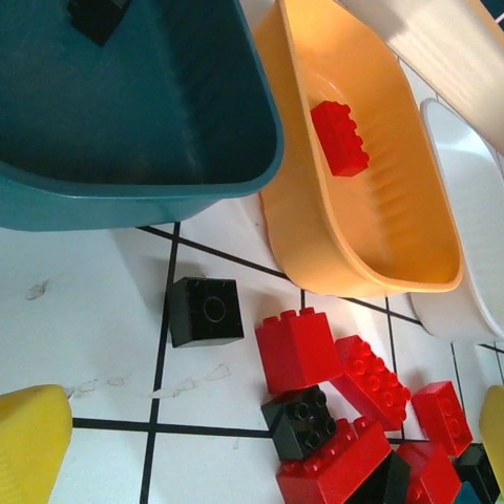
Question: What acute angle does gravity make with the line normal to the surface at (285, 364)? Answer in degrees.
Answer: roughly 89 deg

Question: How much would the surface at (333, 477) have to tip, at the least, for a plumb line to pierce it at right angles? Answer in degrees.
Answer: roughly 2 deg

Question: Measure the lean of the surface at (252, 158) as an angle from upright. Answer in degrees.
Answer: roughly 10 deg

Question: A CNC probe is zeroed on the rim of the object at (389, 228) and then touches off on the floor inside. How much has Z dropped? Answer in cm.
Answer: roughly 6.3 cm

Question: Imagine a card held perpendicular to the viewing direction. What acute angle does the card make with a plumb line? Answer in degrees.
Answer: roughly 46 deg

